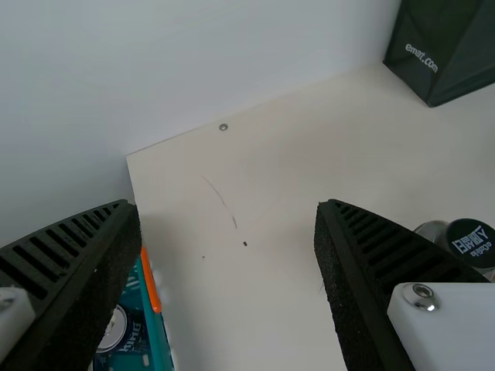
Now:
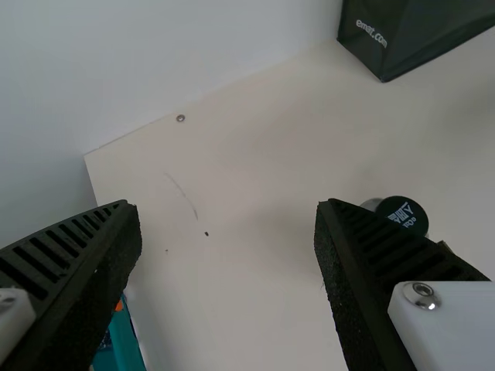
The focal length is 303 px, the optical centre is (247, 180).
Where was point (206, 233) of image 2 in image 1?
[245, 243]
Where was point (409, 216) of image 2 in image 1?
[484, 240]
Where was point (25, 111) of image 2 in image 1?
[81, 108]
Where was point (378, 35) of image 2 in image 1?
[428, 60]
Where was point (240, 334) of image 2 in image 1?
[276, 350]
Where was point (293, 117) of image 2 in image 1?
[337, 135]
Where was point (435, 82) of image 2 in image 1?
[484, 110]
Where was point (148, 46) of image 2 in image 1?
[205, 55]
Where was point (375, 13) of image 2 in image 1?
[428, 38]
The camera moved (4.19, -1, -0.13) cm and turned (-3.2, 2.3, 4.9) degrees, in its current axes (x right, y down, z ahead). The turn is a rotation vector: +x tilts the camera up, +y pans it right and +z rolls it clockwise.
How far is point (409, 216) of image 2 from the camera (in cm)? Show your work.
Match in image 1: (484, 240)
Lens distortion: small
Without the rotation = (484, 240) rotated by (3.2, -2.3, -4.9) degrees = (467, 202)
Disparity in x = 467 − 409 = 58 px
Pixels from centre = 467 − 247 = 220 px
Depth = (focal length × move right − pixels from centre × move ahead) ÷ disparity = (303 × 4.19 − 220 × (-0.13)) ÷ 58 = (1269.57 − (-28.6)) ÷ 58 = 1298.17 ÷ 58 = 22.4 cm
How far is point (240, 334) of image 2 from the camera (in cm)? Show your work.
Match in image 1: (276, 350)
Lens distortion: small
Without the rotation = (276, 350) rotated by (3.2, -2.3, -4.9) degrees = (276, 325)
Disparity in x = 276 − 240 = 36 px
Pixels from centre = 276 − 247 = 29 px
Depth = (focal length × move right − pixels from centre × move ahead) ÷ disparity = (303 × 4.19 − 29 × (-0.13)) ÷ 36 = (1269.57 − (-3.77)) ÷ 36 = 1273.34 ÷ 36 = 35.4 cm
